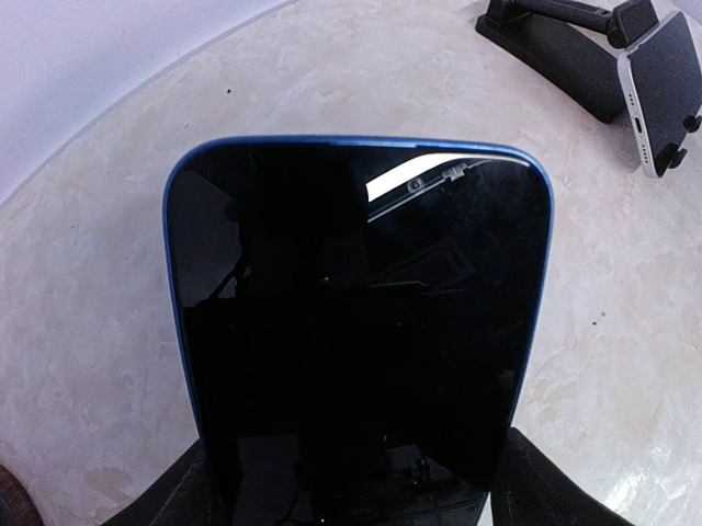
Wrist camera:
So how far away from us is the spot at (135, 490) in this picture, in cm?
13.0 cm
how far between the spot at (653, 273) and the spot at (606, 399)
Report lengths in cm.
7.2 cm
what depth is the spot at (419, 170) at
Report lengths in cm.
6.3 cm
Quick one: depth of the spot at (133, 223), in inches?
7.0 in
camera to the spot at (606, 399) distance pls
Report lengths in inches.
5.4 in
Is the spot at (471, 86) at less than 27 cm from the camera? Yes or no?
yes
